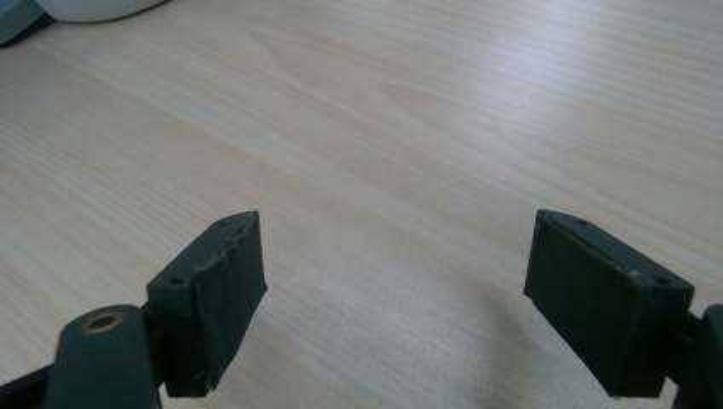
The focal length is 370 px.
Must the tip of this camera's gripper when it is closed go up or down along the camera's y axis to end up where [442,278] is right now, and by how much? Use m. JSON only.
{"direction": "down", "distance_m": 0.018}

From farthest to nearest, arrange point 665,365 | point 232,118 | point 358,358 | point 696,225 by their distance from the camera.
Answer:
point 232,118
point 696,225
point 358,358
point 665,365

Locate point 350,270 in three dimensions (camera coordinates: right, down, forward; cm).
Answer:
(-0.4, 2.2, 12.5)

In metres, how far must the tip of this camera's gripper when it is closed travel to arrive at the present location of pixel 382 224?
0.022

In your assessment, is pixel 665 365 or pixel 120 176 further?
pixel 120 176

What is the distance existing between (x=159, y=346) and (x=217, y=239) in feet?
0.077

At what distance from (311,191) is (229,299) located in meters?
0.073

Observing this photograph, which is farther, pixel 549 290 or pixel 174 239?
pixel 174 239

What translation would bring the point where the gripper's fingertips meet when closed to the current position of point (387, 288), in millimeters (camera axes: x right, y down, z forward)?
(0, 21, 9)

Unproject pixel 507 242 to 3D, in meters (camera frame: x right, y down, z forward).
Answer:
(0.051, 0.014, 0.129)

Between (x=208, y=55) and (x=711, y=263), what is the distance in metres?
0.231

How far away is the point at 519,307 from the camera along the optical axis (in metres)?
0.117

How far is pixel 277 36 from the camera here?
7.88 inches

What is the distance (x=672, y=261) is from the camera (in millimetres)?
124

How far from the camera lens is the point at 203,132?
162mm

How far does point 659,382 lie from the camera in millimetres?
66

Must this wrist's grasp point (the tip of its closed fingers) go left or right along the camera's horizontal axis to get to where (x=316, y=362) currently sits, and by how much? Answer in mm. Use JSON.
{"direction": "left", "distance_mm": 22}

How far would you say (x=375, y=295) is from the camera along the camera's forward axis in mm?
120

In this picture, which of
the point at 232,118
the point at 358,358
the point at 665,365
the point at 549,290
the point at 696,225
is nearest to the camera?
the point at 665,365

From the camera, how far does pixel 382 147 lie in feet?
0.507

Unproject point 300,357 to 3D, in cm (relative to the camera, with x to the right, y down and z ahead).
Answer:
(-1.8, 4.6, 11.0)

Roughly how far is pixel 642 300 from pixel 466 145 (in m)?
0.100

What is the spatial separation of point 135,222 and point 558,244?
0.458 feet

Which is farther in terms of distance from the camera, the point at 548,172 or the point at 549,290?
the point at 548,172

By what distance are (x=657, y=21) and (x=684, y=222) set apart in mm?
134

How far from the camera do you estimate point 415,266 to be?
0.410 feet

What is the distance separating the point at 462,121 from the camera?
0.161 m
